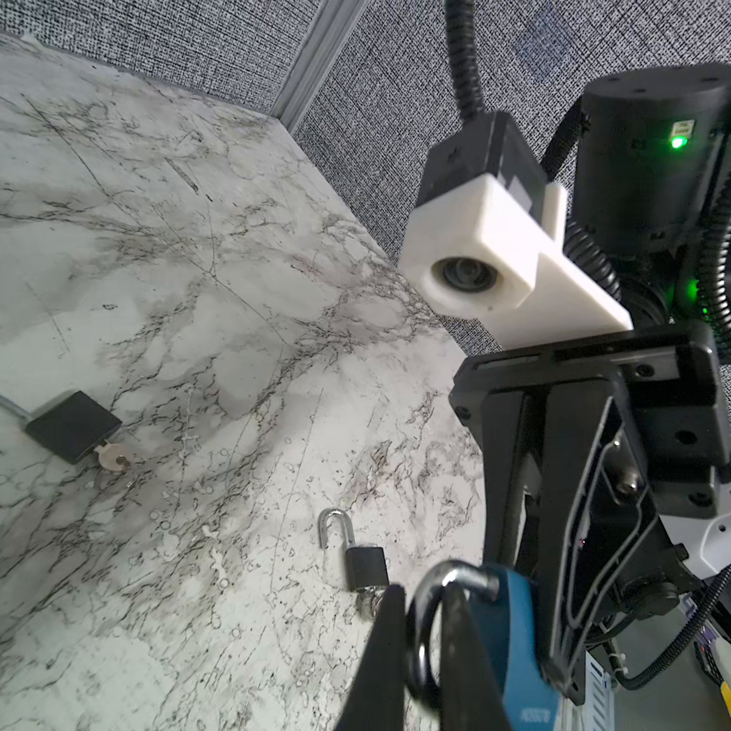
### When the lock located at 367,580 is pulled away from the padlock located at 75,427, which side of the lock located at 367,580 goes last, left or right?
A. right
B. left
B. left

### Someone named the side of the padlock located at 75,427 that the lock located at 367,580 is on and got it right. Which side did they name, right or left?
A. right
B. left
A. right

